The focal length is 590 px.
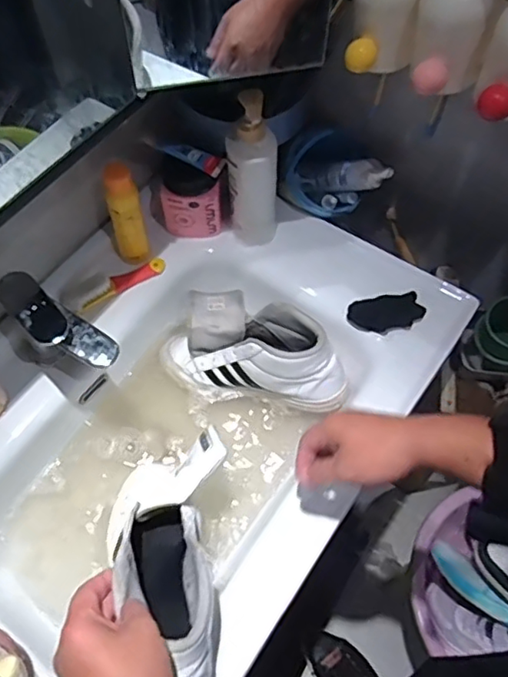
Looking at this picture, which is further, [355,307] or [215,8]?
[215,8]

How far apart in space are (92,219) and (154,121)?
0.573ft

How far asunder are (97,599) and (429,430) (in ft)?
1.053

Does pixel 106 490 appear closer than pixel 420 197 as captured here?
Yes

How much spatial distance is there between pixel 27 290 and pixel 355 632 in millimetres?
1117

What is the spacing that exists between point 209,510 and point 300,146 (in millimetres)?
544

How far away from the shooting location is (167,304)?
87.3 centimetres

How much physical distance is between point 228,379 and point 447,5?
1.692ft

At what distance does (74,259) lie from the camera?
2.777ft

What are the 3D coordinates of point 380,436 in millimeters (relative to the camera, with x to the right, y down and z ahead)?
(111, 87, 557)

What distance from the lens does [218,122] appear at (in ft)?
2.622

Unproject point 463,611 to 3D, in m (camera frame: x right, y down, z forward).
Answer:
(0.365, 0.483, 1.124)

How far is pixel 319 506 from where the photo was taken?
708mm

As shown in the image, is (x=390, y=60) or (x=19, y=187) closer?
(x=19, y=187)

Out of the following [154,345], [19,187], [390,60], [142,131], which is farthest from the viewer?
[154,345]

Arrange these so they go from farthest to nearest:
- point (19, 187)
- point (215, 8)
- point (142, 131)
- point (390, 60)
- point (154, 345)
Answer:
point (215, 8), point (154, 345), point (142, 131), point (390, 60), point (19, 187)

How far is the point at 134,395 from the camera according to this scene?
2.957ft

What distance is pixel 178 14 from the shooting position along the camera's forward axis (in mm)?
1205

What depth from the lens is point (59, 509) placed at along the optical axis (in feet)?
2.620

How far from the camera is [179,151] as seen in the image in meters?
0.803

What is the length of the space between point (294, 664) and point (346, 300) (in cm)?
86.8

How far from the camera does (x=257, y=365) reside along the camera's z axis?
31.16 inches

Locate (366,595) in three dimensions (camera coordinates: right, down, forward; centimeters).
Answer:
(24.9, 58.6, 142.2)
